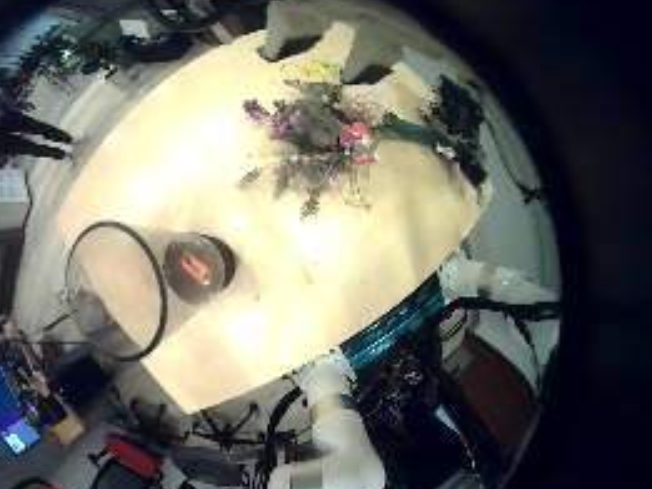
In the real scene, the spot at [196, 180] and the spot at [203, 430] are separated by 192 cm, point to point.
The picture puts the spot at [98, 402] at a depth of 36 cm.
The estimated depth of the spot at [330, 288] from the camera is 38 cm.
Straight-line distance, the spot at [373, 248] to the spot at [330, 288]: 12 cm.
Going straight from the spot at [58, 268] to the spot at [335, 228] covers 214 cm.
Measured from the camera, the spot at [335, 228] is 38 cm away.
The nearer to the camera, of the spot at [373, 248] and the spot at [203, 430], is the spot at [373, 248].
